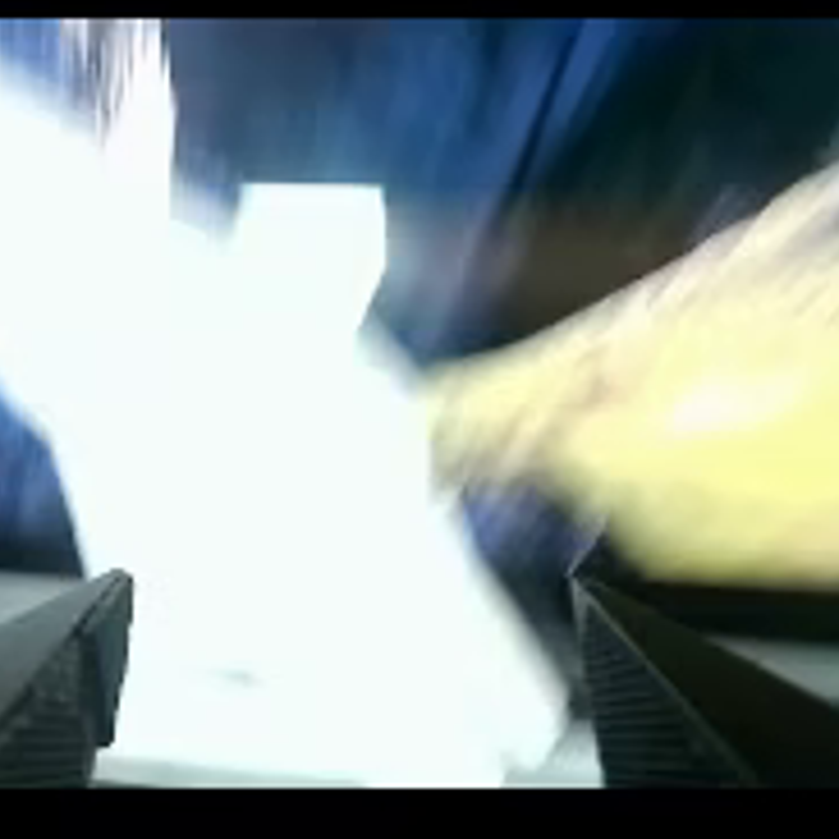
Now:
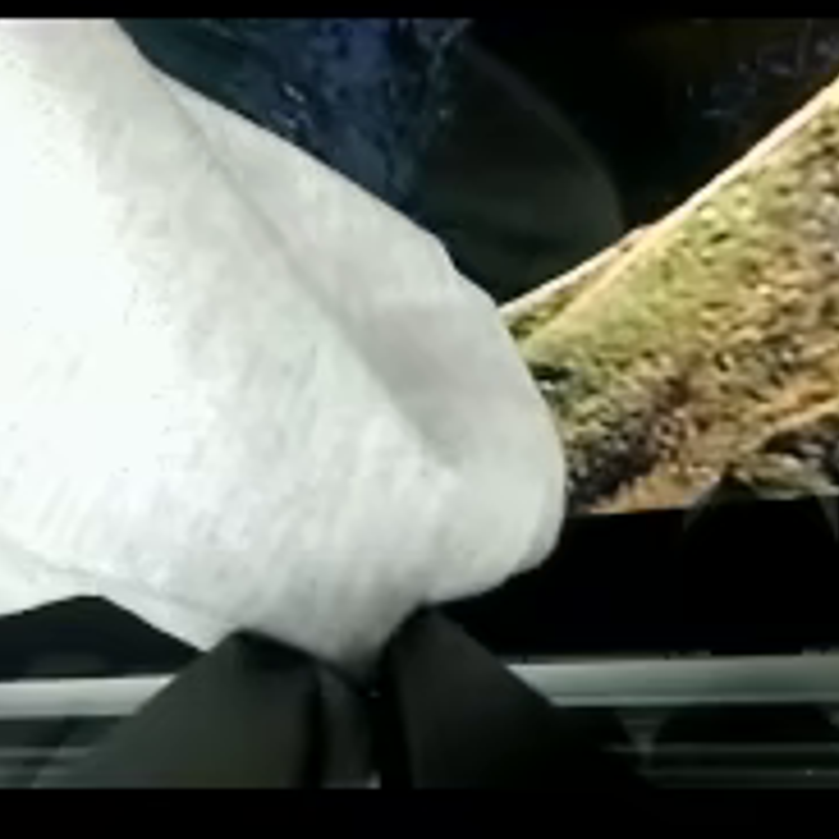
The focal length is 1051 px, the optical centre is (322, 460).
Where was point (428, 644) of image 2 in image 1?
on the gripper
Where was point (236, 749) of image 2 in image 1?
on the gripper
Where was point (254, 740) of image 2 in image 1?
on the gripper
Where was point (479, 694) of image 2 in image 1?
on the gripper
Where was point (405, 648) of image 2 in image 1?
on the gripper
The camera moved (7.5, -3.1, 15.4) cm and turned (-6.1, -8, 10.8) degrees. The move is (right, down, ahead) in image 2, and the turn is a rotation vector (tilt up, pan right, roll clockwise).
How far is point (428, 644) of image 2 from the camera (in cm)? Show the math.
Same point in image 1: it moves with the camera, so can't triangulate
Depth by eye ≈ 13.6 cm
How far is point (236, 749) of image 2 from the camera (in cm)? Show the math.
Same point in image 1: it moves with the camera, so can't triangulate
Depth by eye ≈ 10.3 cm
